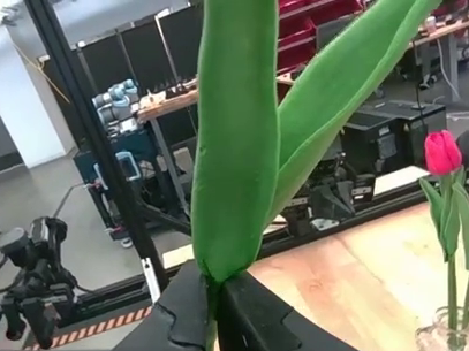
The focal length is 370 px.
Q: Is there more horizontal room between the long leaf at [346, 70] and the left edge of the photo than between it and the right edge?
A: yes
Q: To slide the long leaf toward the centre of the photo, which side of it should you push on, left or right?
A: right
